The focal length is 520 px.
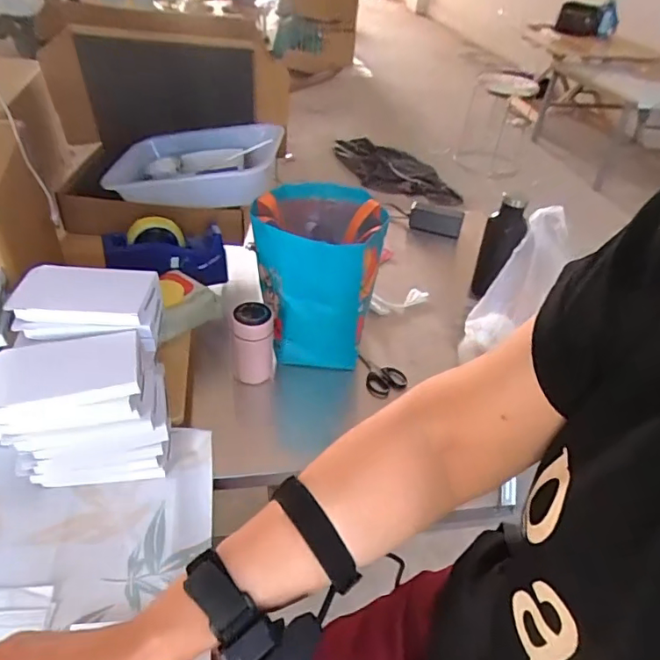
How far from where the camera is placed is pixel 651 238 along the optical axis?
0.25 meters

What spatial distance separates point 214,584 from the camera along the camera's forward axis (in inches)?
12.14

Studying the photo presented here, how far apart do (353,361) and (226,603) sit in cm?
61.4

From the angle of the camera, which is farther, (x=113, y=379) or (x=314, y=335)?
(x=314, y=335)

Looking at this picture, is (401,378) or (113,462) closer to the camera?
(113,462)

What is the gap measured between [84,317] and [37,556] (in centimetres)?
26.3

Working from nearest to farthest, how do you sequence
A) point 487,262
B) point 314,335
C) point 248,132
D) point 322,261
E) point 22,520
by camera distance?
1. point 22,520
2. point 322,261
3. point 314,335
4. point 487,262
5. point 248,132

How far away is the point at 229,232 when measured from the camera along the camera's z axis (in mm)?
1086

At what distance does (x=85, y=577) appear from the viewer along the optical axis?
546 mm

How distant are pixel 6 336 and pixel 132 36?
0.83 meters

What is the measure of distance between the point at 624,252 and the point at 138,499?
576mm

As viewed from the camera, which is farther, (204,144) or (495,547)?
(204,144)

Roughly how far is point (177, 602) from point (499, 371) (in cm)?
24.1

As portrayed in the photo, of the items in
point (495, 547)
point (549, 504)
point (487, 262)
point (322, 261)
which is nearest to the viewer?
point (549, 504)

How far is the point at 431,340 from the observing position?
3.201ft

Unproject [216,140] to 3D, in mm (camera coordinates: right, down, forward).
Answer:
(-259, -432, 1189)

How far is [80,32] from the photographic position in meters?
1.13

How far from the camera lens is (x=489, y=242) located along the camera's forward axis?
3.505 feet

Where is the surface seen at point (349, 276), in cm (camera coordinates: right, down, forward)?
(3.0, -8.1, 78.5)

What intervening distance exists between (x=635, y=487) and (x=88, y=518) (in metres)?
0.58

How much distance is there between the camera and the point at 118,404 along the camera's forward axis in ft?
1.82

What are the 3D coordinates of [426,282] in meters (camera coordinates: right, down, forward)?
(0.227, -0.113, 1.232)

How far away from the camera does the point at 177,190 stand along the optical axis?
1012 millimetres
